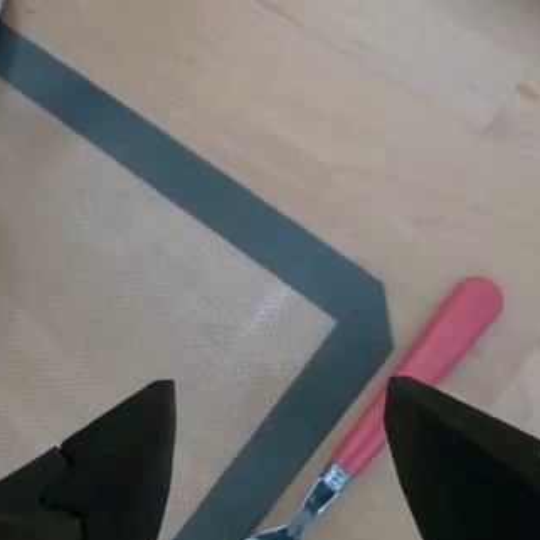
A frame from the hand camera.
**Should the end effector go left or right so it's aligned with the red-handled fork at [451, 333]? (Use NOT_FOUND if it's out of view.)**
right

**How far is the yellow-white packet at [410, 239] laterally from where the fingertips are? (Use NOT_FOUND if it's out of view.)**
NOT_FOUND

